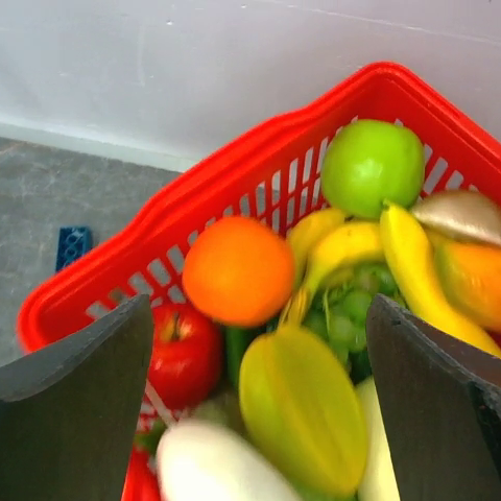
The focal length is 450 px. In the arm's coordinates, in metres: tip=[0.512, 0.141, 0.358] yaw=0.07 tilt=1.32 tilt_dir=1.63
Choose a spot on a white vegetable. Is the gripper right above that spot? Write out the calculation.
White vegetable: pixel (215, 468)
Going straight down, the gripper lands at: (254, 369)
Gap right in the image ~ -0.020 m
Gap up in the image ~ -0.052 m
Image right, in the arm's axes = (cos(yaw), sin(yaw)) = (cos(0.07), sin(0.07)) = (0.998, 0.070)
Image up, in the arm's axes = (-sin(yaw), cos(yaw)) = (-0.070, 0.998)
Move = gap right * image right + gap up * image up = -0.020 * (0.998, 0.070) + (-0.052) * (-0.070, 0.998) = (-0.016, -0.053) m
New position = tip + move = (0.512, 0.141) + (-0.016, -0.053) = (0.496, 0.088) m
Distance to move = sqrt((-0.016)**2 + (-0.053)**2) = 0.055 m
Lined up (within 0.02 m)? 0.055 >= 0.02, so no
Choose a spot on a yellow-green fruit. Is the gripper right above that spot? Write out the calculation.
Yellow-green fruit: pixel (302, 407)
Going straight down, the gripper lands at: (254, 369)
Gap right in the image ~ 0.025 m
Gap up in the image ~ -0.023 m
Image right, in the arm's axes = (cos(yaw), sin(yaw)) = (cos(0.07), sin(0.07)) = (0.998, 0.070)
Image up, in the arm's axes = (-sin(yaw), cos(yaw)) = (-0.070, 0.998)
Move = gap right * image right + gap up * image up = 0.025 * (0.998, 0.070) + (-0.023) * (-0.070, 0.998) = (0.027, -0.021) m
New position = tip + move = (0.512, 0.141) + (0.027, -0.021) = (0.539, 0.120) m
Distance to move = sqrt(0.027**2 + (-0.021)**2) = 0.034 m
Lined up (within 0.02 m)? 0.034 >= 0.02, so no
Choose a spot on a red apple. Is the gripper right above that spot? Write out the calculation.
Red apple: pixel (185, 353)
Going straight down, the gripper lands at: (254, 369)
Gap right in the image ~ -0.048 m
Gap up in the image ~ 0.019 m
Image right, in the arm's axes = (cos(yaw), sin(yaw)) = (cos(0.07), sin(0.07)) = (0.998, 0.070)
Image up, in the arm's axes = (-sin(yaw), cos(yaw)) = (-0.070, 0.998)
Move = gap right * image right + gap up * image up = -0.048 * (0.998, 0.070) + 0.019 * (-0.070, 0.998) = (-0.049, 0.016) m
New position = tip + move = (0.512, 0.141) + (-0.049, 0.016) = (0.463, 0.157) m
Distance to move = sqrt((-0.049)**2 + 0.016**2) = 0.052 m
Lined up (within 0.02 m)? 0.052 >= 0.02, so no
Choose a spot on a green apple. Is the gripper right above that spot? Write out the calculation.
Green apple: pixel (372, 165)
Going straight down, the gripper lands at: (254, 369)
Gap right in the image ~ 0.082 m
Gap up in the image ~ 0.140 m
Image right, in the arm's axes = (cos(yaw), sin(yaw)) = (cos(0.07), sin(0.07)) = (0.998, 0.070)
Image up, in the arm's axes = (-sin(yaw), cos(yaw)) = (-0.070, 0.998)
Move = gap right * image right + gap up * image up = 0.082 * (0.998, 0.070) + 0.140 * (-0.070, 0.998) = (0.072, 0.145) m
New position = tip + move = (0.512, 0.141) + (0.072, 0.145) = (0.584, 0.286) m
Distance to move = sqrt(0.072**2 + 0.145**2) = 0.162 m
Lined up (within 0.02 m)? 0.162 >= 0.02, so no
